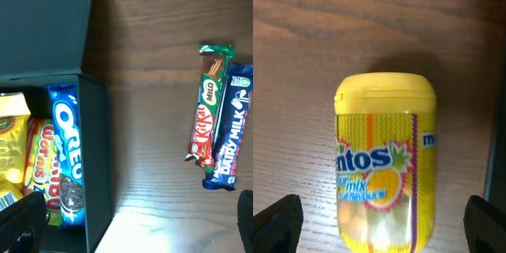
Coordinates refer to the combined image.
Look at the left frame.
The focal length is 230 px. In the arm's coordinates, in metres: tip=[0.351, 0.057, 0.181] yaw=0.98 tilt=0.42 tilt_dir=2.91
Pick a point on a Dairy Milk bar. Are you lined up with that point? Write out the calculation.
Dairy Milk bar: at (233, 126)
Going straight down, the gripper lands at: (163, 148)
Gap right in the picture ≈ 0.077 m
Gap up in the picture ≈ 0.029 m
Picture right, in the arm's axes = (cos(yaw), sin(yaw)) = (cos(0.98), sin(0.98)) = (0.557, 0.830)
Picture up, in the arm's axes = (-sin(yaw), cos(yaw)) = (-0.830, 0.557)
Move = gap right × picture right + gap up × picture up = 0.077 × (0.557, 0.830) + 0.029 × (-0.830, 0.557) = (0.019, 0.080) m
Target = tip + move = (0.351, 0.057) + (0.019, 0.080) = (0.370, 0.137) m
Length of the move = √(0.019² + 0.080²) = 0.082 m
Lined up (within 0.02 m)? 0.082 ≥ 0.02, so no
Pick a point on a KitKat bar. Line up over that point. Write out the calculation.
KitKat bar: at (209, 105)
Going straight down, the gripper lands at: (163, 148)
Gap right in the picture ≈ 0.051 m
Gap up in the picture ≈ 0.051 m
Picture right, in the arm's axes = (cos(yaw), sin(yaw)) = (cos(0.98), sin(0.98)) = (0.557, 0.830)
Picture up, in the arm's axes = (-sin(yaw), cos(yaw)) = (-0.830, 0.557)
Move = gap right × picture right + gap up × picture up = 0.051 × (0.557, 0.830) + 0.051 × (-0.830, 0.557) = (-0.014, 0.071) m
Target = tip + move = (0.351, 0.057) + (-0.014, 0.071) = (0.337, 0.128) m
Length of the move = √((-0.014)² + 0.071²) = 0.072 m
Lined up already (within 0.02 m)? 0.072 ≥ 0.02, so no
